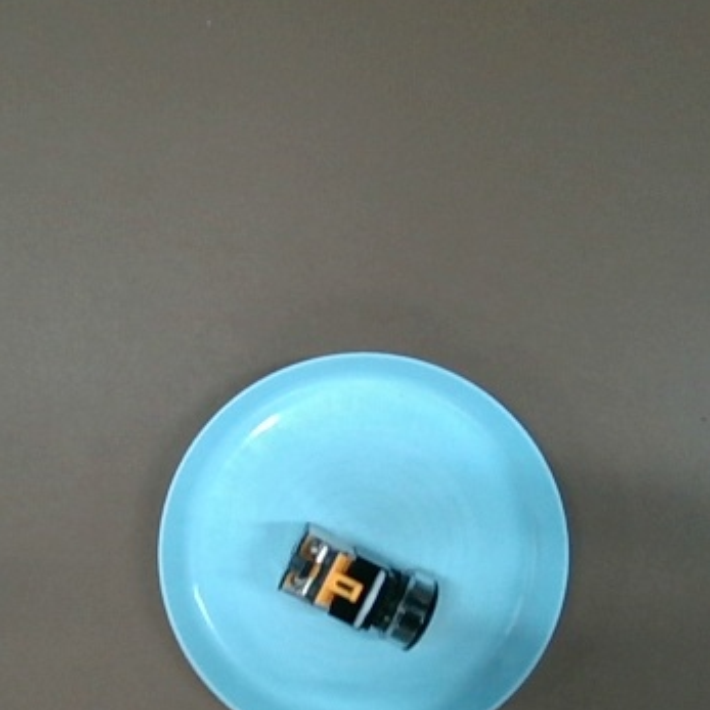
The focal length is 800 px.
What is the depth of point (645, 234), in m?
0.361
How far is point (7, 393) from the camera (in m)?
0.385
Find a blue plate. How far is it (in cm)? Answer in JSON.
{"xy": [383, 451], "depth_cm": 37.1}
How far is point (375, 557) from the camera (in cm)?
37.3
